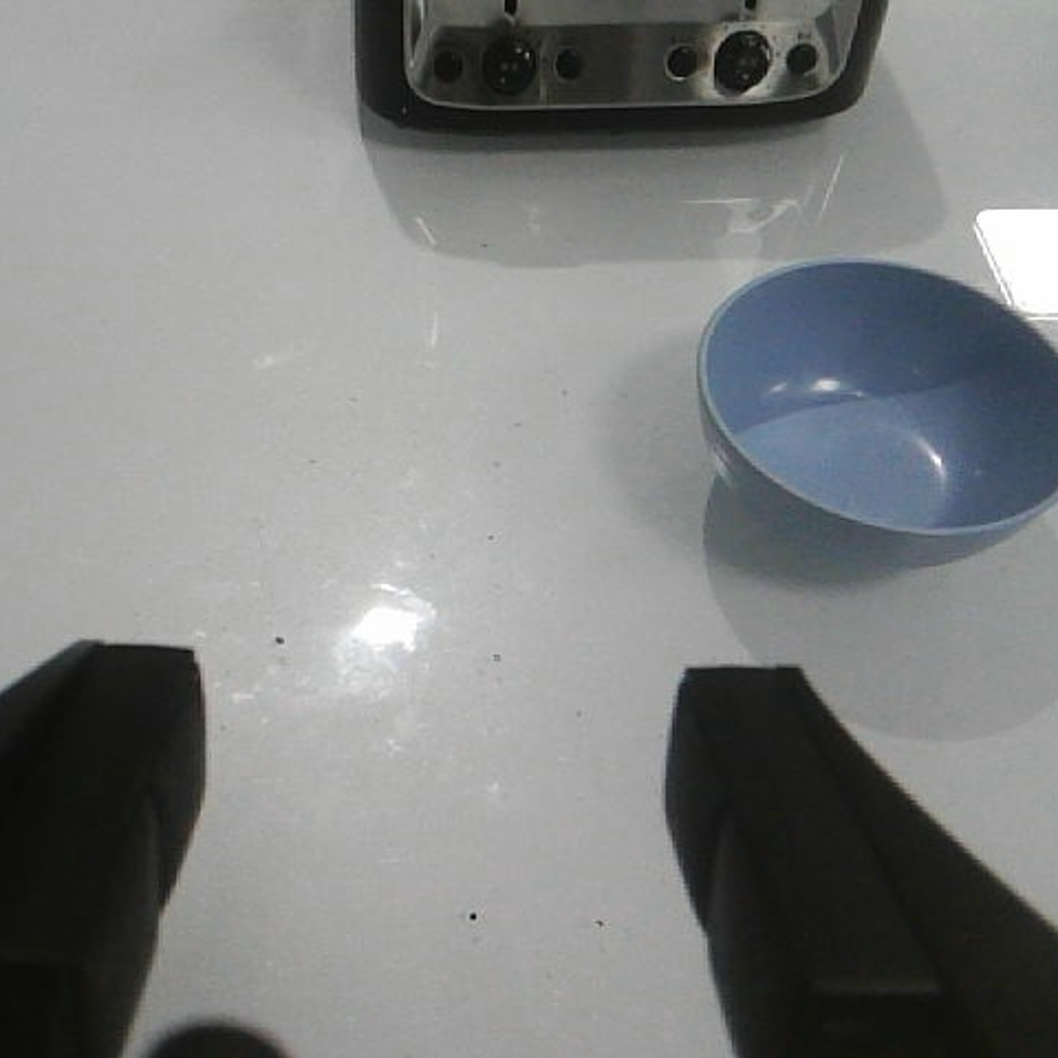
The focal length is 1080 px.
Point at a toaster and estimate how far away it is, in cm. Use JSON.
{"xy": [444, 65], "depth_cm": 53.6}
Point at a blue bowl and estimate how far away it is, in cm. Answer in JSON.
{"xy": [889, 417], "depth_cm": 44.1}
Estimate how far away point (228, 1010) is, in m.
0.312
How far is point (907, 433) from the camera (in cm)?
43.6
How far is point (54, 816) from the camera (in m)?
0.086
